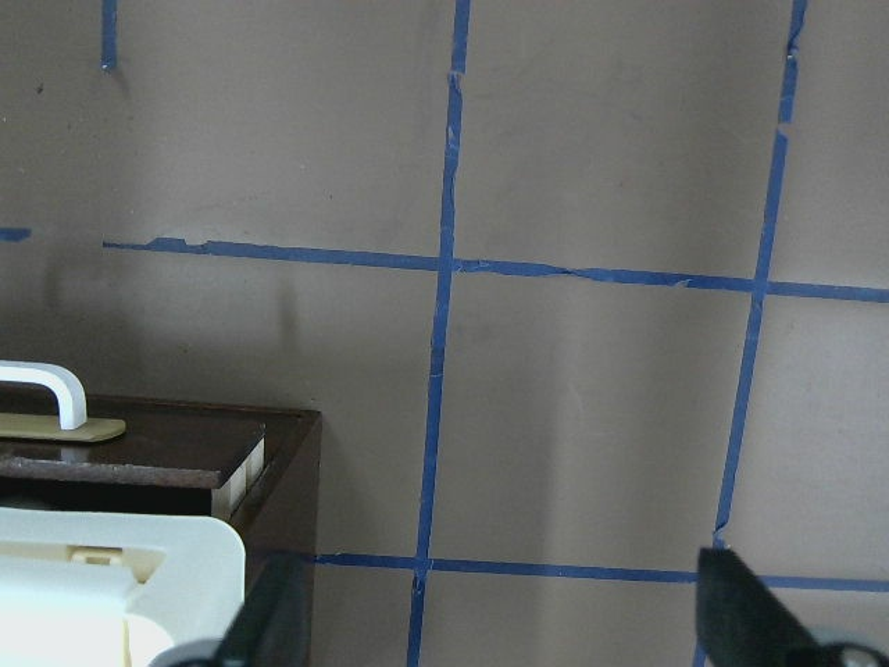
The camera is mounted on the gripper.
measured fingertip distance to the handle: 0.308 m
